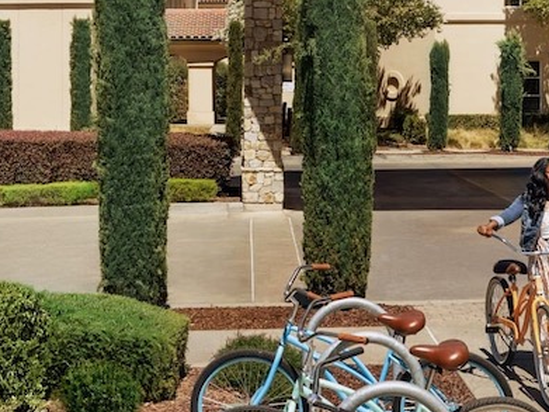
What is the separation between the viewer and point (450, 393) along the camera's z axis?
9.19m

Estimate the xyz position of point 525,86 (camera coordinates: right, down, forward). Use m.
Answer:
(8.92, -4.24, 39.64)

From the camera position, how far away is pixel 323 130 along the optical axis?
12.8 metres

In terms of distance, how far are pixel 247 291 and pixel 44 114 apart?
20448 mm

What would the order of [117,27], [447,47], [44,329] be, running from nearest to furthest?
[44,329] < [117,27] < [447,47]

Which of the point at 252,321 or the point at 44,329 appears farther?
the point at 252,321

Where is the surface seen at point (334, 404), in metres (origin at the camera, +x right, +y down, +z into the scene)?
(0.29, 0.93, 5.34)

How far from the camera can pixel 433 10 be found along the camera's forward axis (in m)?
37.9

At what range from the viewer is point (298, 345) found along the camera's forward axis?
652 cm

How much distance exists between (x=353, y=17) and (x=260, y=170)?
375 inches

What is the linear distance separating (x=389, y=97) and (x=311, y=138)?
27.7 m

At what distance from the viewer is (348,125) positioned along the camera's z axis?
41.7 feet

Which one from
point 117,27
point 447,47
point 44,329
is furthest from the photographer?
point 447,47

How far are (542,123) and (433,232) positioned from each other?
2189cm

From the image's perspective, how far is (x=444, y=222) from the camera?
19.9 m

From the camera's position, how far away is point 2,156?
83.1 ft

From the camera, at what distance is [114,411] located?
785 cm

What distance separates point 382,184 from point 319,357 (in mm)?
20992

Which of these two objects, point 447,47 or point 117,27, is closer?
point 117,27

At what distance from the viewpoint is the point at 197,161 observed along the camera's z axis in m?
23.8

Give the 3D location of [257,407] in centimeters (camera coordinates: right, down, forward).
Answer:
(-9, 105, 596)

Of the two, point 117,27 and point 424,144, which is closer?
point 117,27

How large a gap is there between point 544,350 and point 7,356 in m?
4.12
